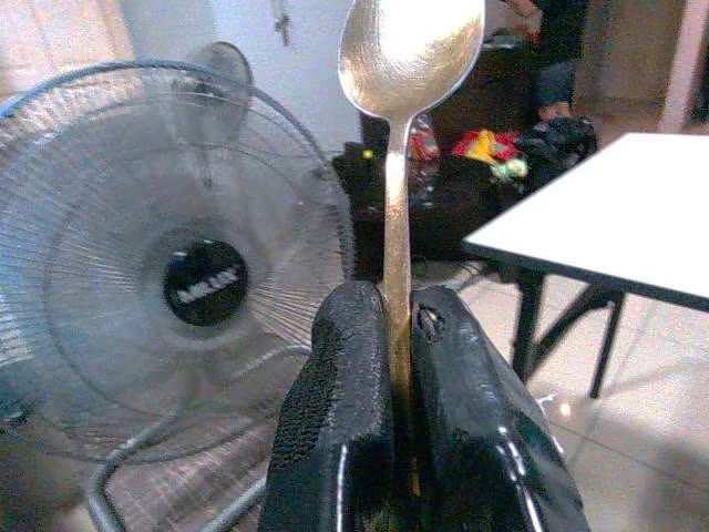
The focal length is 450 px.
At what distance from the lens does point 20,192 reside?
1.303ft

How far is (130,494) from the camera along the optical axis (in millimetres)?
626

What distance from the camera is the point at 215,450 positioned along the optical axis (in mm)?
673

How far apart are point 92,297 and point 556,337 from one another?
0.66m

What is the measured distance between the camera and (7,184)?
393 millimetres

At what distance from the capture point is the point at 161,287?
465 millimetres

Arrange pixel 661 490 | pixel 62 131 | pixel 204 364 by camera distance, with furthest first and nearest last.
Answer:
pixel 661 490 → pixel 204 364 → pixel 62 131

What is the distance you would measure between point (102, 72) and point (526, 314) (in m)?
0.57

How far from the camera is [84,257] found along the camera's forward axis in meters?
0.42

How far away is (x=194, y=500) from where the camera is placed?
60.5 centimetres

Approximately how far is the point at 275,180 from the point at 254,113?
78mm

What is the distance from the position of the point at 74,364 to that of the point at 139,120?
248mm

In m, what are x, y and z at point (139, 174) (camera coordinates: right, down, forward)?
(-0.216, -0.092, 0.443)

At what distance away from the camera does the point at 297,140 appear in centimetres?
55.1

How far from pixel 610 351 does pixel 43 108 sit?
3.936 feet

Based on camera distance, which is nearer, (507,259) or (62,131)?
(62,131)

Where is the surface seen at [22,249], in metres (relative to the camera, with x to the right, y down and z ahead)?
(-0.300, -0.016, 0.401)

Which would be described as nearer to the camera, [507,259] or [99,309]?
[99,309]

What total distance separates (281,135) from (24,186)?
26.2cm

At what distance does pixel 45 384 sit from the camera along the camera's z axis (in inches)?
16.98

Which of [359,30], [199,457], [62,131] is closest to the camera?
[359,30]

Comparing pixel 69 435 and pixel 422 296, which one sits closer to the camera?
pixel 422 296

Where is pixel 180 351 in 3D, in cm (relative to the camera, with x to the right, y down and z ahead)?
(-19.6, 9.4, 49.8)
